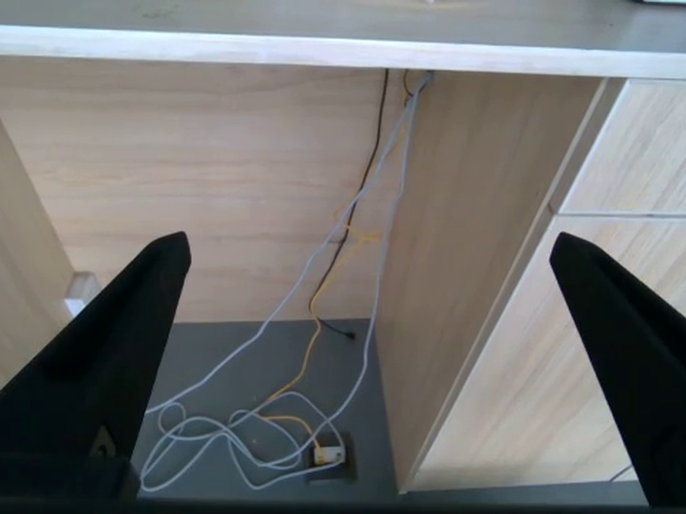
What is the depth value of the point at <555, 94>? Approximately 41.9 centimeters
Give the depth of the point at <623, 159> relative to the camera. Approximately 38.8 centimeters
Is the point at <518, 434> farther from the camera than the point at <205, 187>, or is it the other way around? The point at <205, 187>
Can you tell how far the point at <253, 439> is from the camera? Approximately 107.3 centimeters
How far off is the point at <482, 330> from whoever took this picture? Approximately 57.7 centimeters
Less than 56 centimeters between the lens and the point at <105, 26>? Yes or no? Yes
